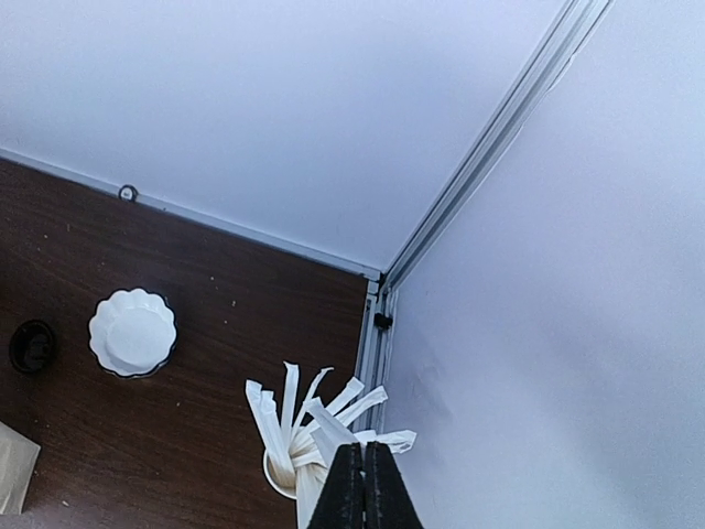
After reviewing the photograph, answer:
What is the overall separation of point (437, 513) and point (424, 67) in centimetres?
51.8

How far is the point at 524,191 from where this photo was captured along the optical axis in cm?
38.6

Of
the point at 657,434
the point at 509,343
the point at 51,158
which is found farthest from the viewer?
the point at 51,158

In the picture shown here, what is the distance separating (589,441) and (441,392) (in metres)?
0.243

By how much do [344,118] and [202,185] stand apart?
295 millimetres

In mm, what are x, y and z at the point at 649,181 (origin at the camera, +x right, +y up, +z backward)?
(213, 59, -212)

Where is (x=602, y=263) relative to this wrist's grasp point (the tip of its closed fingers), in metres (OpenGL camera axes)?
(0.187, 0.053, -0.155)

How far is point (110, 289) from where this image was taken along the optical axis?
51.6 cm

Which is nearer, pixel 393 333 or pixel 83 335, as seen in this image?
pixel 83 335

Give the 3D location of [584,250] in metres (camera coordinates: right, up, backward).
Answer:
(0.188, 0.009, -0.271)

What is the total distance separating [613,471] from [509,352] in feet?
0.552

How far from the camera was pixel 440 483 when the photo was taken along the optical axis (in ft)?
1.183

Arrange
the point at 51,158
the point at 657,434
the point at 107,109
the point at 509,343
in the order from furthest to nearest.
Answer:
the point at 51,158 → the point at 107,109 → the point at 509,343 → the point at 657,434

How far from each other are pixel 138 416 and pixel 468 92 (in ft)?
2.049

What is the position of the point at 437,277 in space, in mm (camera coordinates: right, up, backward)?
(121, -23, -561)

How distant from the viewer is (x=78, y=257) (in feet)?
1.707

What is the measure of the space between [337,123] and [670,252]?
432mm

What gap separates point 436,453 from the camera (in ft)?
1.284

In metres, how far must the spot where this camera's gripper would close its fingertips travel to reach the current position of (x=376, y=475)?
0.020

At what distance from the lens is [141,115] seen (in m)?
0.508

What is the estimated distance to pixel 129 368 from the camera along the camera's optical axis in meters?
0.452

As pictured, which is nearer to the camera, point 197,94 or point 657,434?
point 657,434

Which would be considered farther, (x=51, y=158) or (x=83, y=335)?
(x=51, y=158)

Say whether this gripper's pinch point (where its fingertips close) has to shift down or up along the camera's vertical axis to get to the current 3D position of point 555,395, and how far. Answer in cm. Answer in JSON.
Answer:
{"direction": "down", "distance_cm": 5.0}

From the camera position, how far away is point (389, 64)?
41.8 centimetres

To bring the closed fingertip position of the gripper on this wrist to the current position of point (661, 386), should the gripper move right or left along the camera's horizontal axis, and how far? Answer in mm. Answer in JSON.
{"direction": "right", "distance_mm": 181}

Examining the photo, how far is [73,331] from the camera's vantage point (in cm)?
45.5
